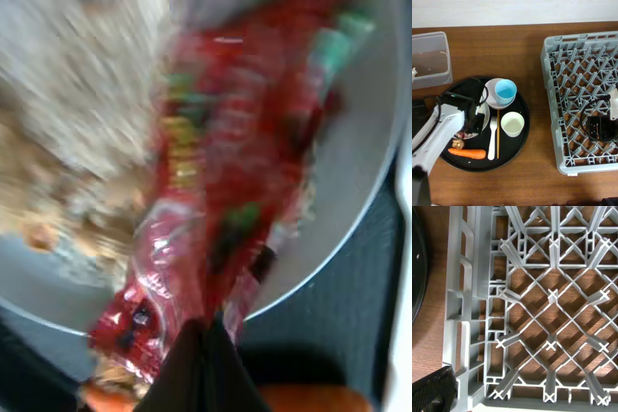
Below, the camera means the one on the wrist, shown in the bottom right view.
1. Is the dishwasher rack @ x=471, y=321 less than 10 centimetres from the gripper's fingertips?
No
